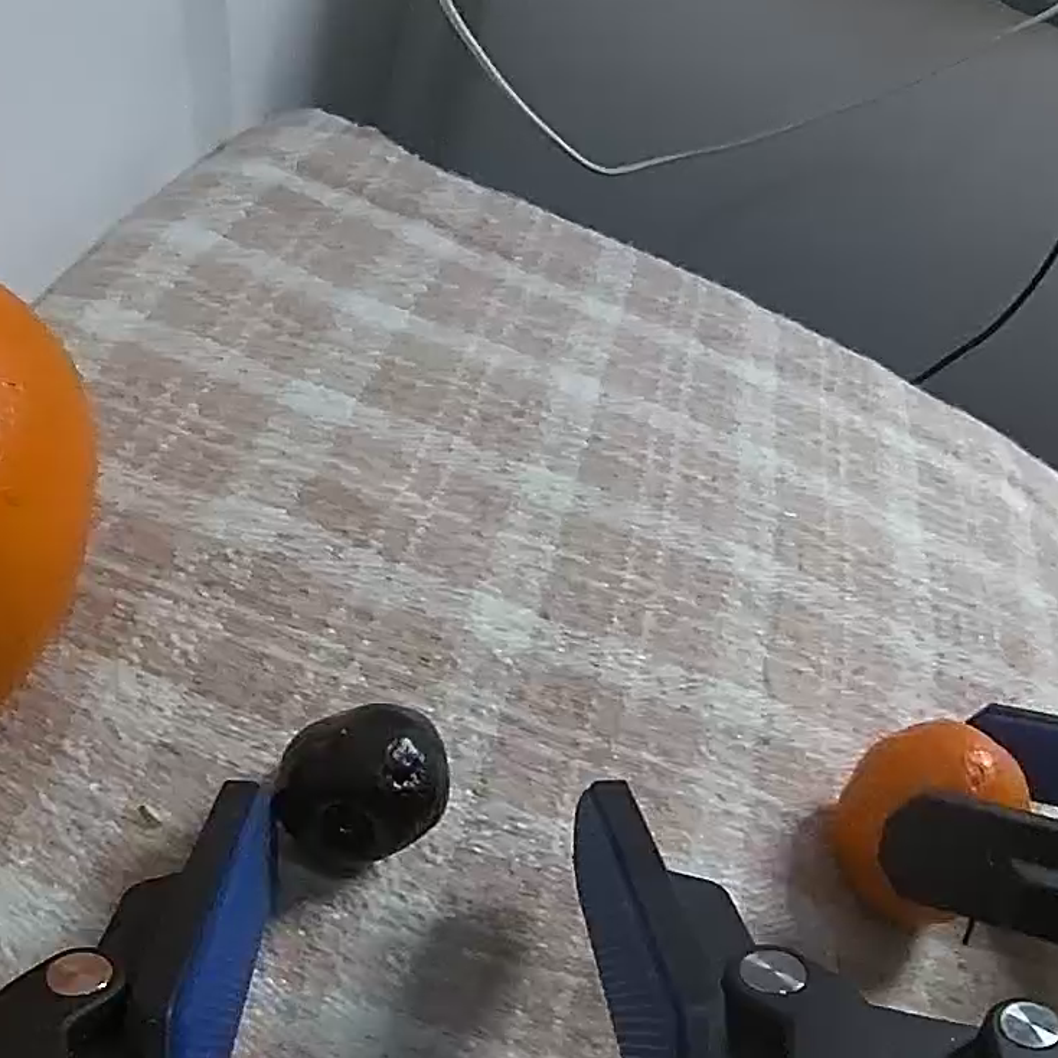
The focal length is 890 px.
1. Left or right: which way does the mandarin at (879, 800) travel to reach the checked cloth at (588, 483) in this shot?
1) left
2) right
1) left
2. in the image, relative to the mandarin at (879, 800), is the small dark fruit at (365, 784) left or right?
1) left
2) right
1) left
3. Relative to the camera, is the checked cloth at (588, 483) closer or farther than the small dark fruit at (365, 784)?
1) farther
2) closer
1) farther
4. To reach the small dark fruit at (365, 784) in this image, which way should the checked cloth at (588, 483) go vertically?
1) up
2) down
2) down
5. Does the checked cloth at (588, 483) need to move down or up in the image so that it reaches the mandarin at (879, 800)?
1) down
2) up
1) down
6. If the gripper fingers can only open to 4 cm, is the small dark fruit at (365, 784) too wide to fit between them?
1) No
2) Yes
1) No
